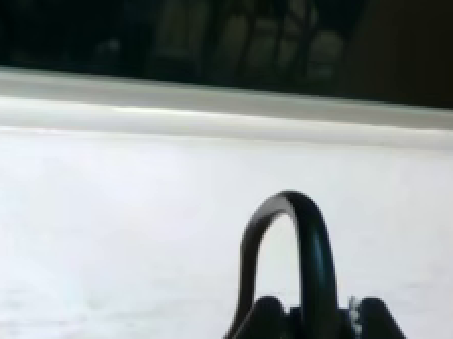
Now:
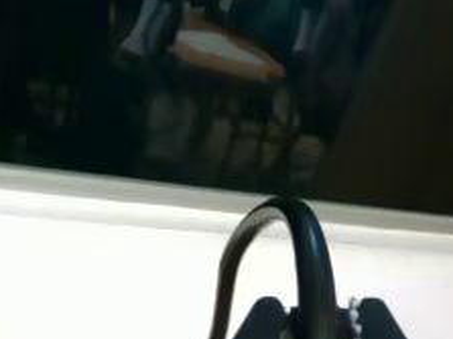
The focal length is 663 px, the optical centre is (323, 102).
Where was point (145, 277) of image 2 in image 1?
[150, 188]
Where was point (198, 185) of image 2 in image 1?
[205, 84]
